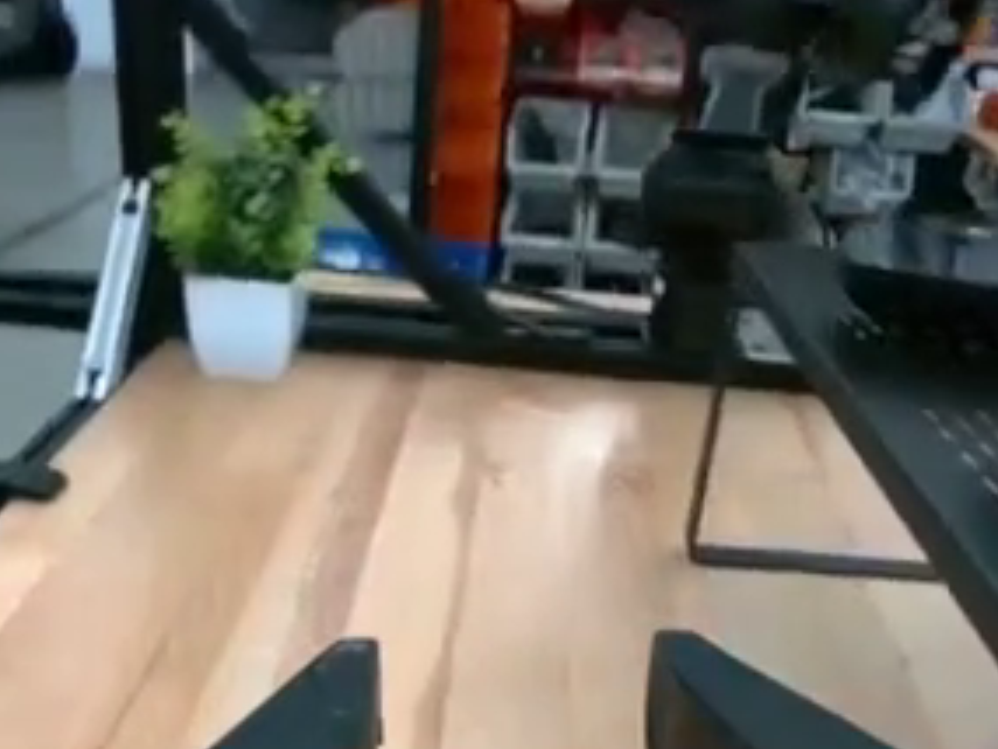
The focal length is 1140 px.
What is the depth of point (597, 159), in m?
2.263
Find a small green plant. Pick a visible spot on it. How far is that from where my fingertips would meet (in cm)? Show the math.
Where the fingertips would meet: pixel (503, 680), depth ≈ 10.9 cm
Small green plant: pixel (243, 187), depth ≈ 66.5 cm
Ahead = object depth − fingertip depth = 66.5 − 10.9 = 55.6 cm
Right of the fingertips ≈ -9.8 cm
Down from the fingertips ≈ -19.4 cm
Total distance = √(ahead² + right² + down²) = √(55.6² + (-9.8)² + (-19.4)²) = 59.7 cm
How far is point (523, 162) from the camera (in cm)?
229.9
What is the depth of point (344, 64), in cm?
272.0
